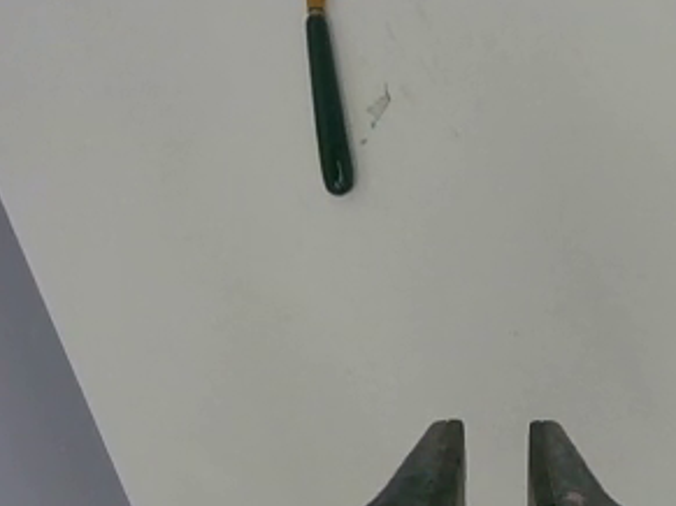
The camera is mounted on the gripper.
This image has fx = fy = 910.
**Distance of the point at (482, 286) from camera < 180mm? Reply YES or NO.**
NO

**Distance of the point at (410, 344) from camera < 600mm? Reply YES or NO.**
YES

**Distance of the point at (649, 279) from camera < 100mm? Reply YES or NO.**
NO

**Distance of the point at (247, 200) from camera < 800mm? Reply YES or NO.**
YES

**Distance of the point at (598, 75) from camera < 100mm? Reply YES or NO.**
NO

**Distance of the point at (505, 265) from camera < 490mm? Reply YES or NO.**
YES

